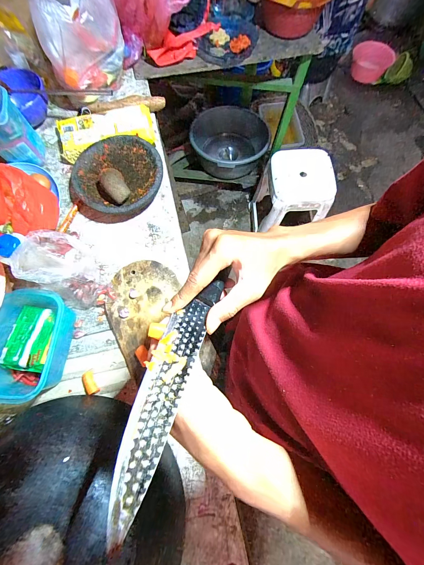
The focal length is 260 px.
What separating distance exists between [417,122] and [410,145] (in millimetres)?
288

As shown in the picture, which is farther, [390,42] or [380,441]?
[390,42]

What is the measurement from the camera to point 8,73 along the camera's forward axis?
25.79 inches

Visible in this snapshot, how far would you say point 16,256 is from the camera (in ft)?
1.422

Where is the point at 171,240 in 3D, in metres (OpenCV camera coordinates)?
(-0.097, -0.101, 0.615)

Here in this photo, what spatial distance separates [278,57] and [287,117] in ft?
0.824

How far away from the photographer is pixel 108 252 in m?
0.607

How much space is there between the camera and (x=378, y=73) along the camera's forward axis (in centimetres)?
203.3

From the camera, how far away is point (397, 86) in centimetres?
201.2

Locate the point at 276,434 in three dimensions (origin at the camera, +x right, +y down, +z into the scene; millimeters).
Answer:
(83, 197, 331)

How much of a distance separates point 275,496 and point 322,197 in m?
1.146

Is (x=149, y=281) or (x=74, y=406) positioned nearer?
(x=74, y=406)

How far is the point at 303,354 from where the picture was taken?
0.264 m

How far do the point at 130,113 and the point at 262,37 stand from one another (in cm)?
52.4

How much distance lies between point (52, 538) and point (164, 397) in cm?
31.0

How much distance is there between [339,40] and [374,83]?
67.3 cm

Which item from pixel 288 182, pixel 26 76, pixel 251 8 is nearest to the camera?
pixel 26 76

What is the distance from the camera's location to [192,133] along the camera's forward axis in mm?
1445

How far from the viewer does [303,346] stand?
26.6 centimetres

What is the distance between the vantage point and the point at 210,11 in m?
0.828

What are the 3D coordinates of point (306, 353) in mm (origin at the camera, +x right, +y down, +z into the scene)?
(95, 72, 258)

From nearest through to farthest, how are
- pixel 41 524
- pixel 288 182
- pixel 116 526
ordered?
pixel 116 526 → pixel 41 524 → pixel 288 182

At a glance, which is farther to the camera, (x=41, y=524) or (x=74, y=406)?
(x=74, y=406)
